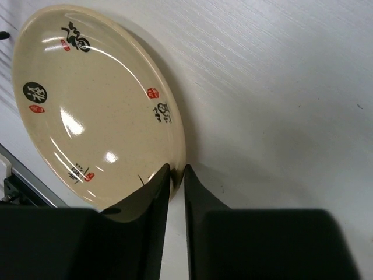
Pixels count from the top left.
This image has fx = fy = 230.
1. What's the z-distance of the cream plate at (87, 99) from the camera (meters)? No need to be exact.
0.16 meters.
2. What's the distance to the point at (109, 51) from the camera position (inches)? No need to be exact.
5 inches.
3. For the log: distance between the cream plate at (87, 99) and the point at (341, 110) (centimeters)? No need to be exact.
16 centimeters.
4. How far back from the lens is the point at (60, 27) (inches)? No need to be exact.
6 inches.
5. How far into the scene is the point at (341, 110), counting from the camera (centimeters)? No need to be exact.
10 centimeters.
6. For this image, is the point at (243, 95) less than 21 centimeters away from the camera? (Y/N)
Y.
